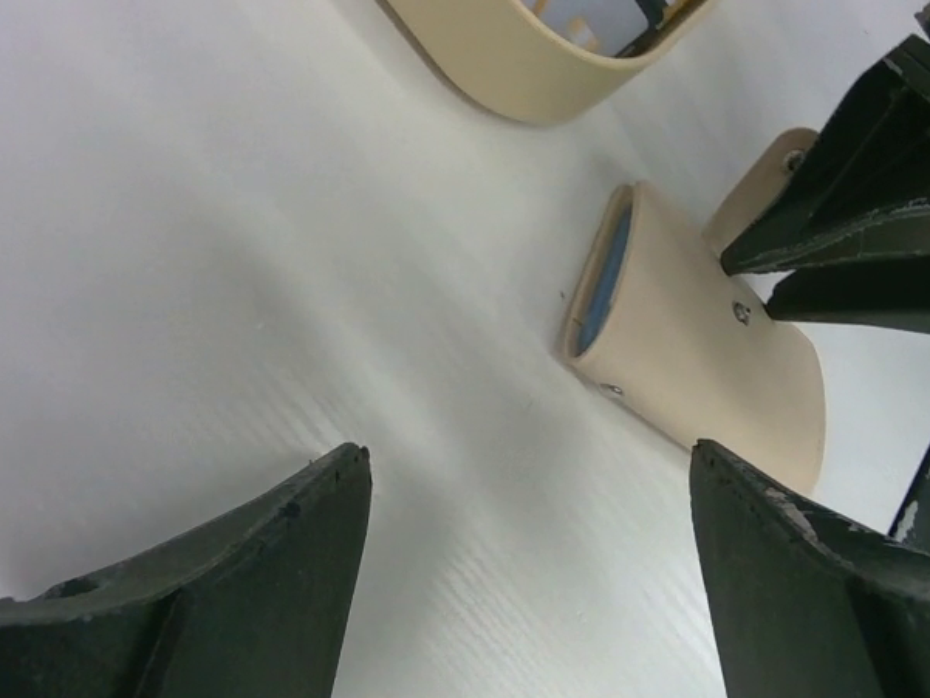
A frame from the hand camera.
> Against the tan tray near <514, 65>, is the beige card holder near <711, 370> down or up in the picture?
Down
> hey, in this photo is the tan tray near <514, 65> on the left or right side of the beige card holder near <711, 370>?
Left
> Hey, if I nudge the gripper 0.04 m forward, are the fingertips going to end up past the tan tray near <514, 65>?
No
